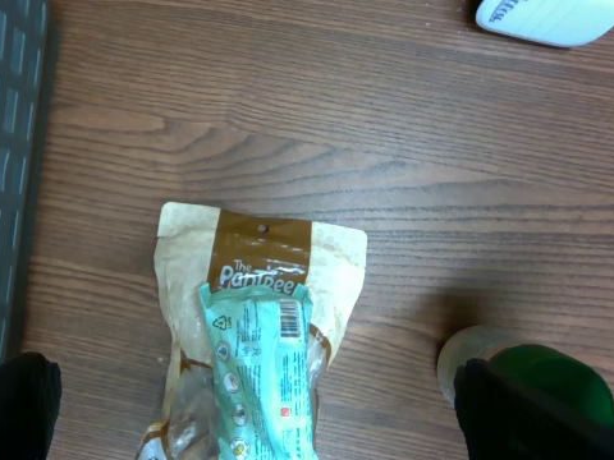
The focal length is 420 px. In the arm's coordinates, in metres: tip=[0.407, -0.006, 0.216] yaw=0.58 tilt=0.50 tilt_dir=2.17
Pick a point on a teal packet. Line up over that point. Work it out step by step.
Teal packet: at (256, 317)
Where the gripper would land: (253, 293)
Error right in the picture: about 0.002 m
Error up in the picture: about -0.015 m
Picture right, in the arm's axes = (cos(yaw), sin(yaw)) = (cos(0.58), sin(0.58)) = (0.836, 0.548)
Picture up, in the arm's axes = (-sin(yaw), cos(yaw)) = (-0.548, 0.836)
Move = error right * picture right + error up * picture up = 0.002 * (0.836, 0.548) + (-0.015) * (-0.548, 0.836) = (0.010, -0.011) m
New position = tip + move = (0.407, -0.006) + (0.010, -0.011) = (0.417, -0.017) m
Length of the move = sqrt(0.010^2 + (-0.011)^2) = 0.015 m
Lined up before the move (within 0.02 m)? 0.015 < 0.02, so yes
